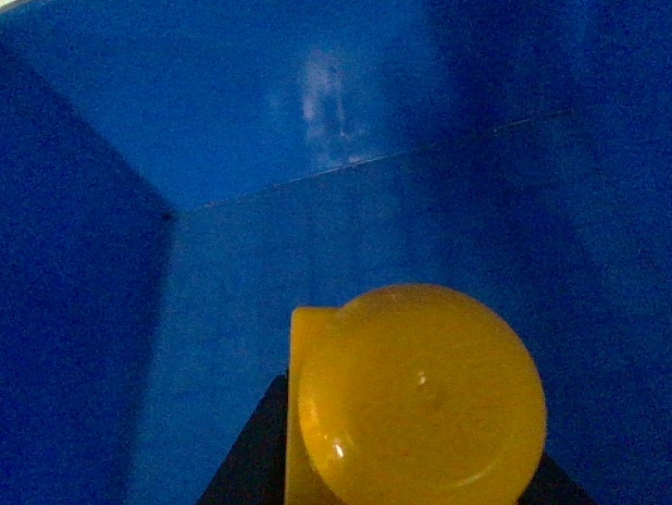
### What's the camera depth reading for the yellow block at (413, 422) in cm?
6.1 cm.

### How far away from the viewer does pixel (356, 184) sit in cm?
34.0 cm.

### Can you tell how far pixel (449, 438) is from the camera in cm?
6.1 cm.

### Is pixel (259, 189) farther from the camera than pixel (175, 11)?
Yes.

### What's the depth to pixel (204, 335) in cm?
31.7 cm.

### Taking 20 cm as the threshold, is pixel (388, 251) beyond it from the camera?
Yes.

